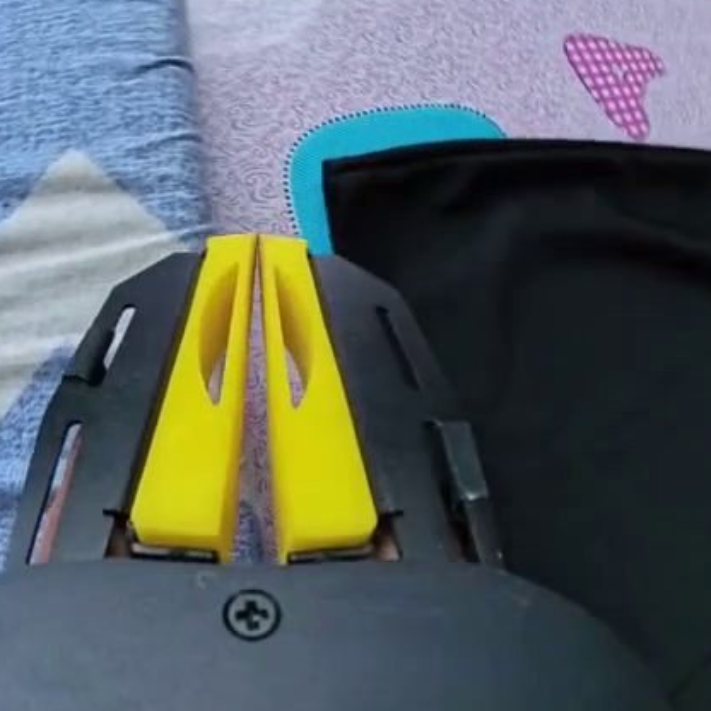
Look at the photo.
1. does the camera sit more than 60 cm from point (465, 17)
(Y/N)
N
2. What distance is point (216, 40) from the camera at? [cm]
23.6
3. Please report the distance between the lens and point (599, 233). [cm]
28.7
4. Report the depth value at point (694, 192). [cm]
31.7
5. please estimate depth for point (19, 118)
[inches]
6.4
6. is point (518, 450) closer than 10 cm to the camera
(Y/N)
N
